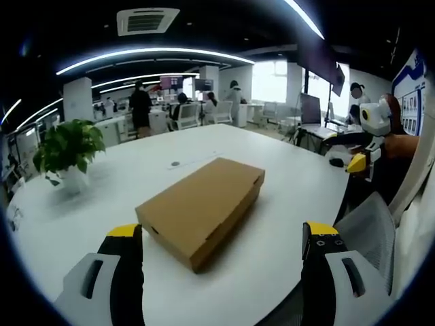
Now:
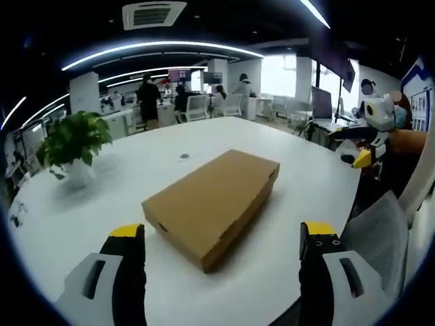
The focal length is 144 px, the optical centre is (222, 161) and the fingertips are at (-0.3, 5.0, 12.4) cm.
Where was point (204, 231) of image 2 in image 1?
[192, 233]
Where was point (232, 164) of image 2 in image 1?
[219, 171]
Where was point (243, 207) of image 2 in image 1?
[228, 212]
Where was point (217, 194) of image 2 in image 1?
[203, 200]
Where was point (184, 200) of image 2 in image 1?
[174, 205]
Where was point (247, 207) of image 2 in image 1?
[231, 212]
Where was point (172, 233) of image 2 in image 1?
[163, 235]
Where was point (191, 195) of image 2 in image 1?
[180, 201]
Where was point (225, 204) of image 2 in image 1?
[211, 208]
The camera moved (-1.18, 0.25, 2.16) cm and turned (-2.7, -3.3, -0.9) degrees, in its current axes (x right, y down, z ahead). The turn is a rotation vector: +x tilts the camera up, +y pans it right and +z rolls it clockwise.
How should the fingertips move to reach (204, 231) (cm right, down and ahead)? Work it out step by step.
In image 1: (192, 233)
Lens distortion: small
Without the rotation = (192, 233) rotated by (2.7, 3.3, 0.9) degrees = (200, 224)
Shift in y = 224 − 231 = -7 px, too small to triangulate
Estimated depth ≈ 18.7 cm
Right of the camera ≈ -2.6 cm
Down from the camera ≈ 9.9 cm
From the fingertips = (right, down, depth) − fingertips = (-2.6, 9.9, 18.7) − (-0.3, 5.0, 12.4) = (-2.3, 4.9, 6.3) cm
Would the fingertips close on that exact spot? no
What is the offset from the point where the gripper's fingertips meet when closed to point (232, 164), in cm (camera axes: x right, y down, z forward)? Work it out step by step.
In image 1: (219, 171)
Lens distortion: small
Without the rotation = (219, 171) rotated by (2.7, 3.3, 0.9) degrees = (227, 164)
Shift in x = 227 − 232 = -5 px, too small to triangulate
Estimated depth ≈ 35.5 cm
Right of the camera ≈ 2.5 cm
Down from the camera ≈ 0.5 cm
From the fingertips = (right, down, depth) − fingertips = (2.5, 0.5, 35.5) − (-0.3, 5.0, 12.4) = (2.8, -4.5, 23.1) cm
Would the fingertips close on that exact spot? no
